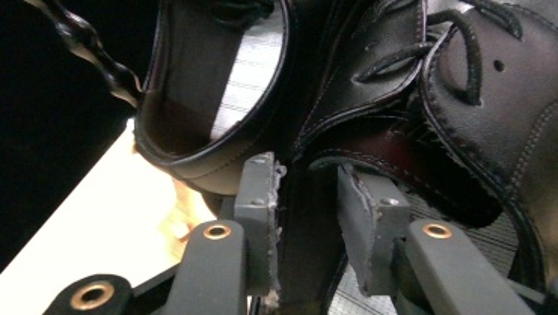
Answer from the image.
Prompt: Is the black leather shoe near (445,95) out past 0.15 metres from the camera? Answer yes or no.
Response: no

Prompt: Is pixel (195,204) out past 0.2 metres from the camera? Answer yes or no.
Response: yes

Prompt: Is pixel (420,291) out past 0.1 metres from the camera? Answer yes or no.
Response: no

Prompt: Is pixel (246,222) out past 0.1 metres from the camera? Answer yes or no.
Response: no

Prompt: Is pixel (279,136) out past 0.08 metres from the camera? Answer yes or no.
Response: yes

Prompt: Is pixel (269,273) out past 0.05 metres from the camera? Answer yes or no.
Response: yes

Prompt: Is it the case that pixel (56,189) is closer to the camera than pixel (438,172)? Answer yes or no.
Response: no

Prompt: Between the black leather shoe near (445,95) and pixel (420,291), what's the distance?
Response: around 0.044 metres

